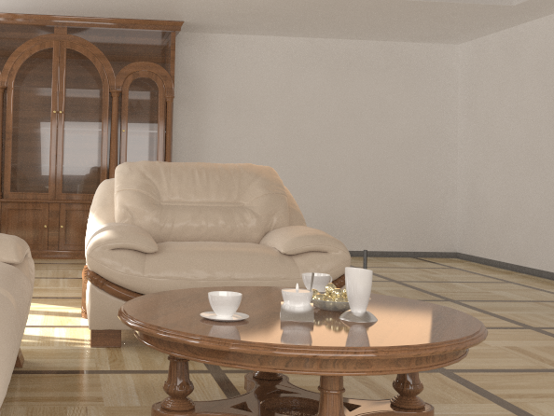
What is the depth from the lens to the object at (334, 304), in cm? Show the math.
Edge pixels: (311, 301), (351, 307)
Actual size parallel to the image plane ≈ 13.3 cm
Apparent size = √((351 − 311)² + (307 − 301)²) = 40 px
Focal length ≈ 830 px
Depth = focal length × actual size ÷ apparent size = 830 × 13.3 ÷ 40 = 276.0 cm
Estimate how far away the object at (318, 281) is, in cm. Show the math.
Edge pixels: (302, 279), (331, 279)
Actual size parallel to the image plane ≈ 10.7 cm
Apparent size = 331 − 302 = 29 px
Depth = focal length × actual size ÷ apparent size = 830 × 10.7 ÷ 29 = 306.2 cm
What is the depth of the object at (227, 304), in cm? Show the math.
Edge pixels: (208, 300), (241, 300)
Actual size parallel to the image plane ≈ 10.1 cm
Apparent size = 241 − 208 = 33 px
Depth = focal length × actual size ÷ apparent size = 830 × 10.1 ÷ 33 = 254.0 cm
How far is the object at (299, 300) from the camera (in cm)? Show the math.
Edge pixels: (297, 282), (297, 322)
Actual size parallel to the image plane ≈ 12.5 cm
Apparent size = 322 − 282 = 40 px
Depth = focal length × actual size ÷ apparent size = 830 × 12.5 ÷ 40 = 259.4 cm
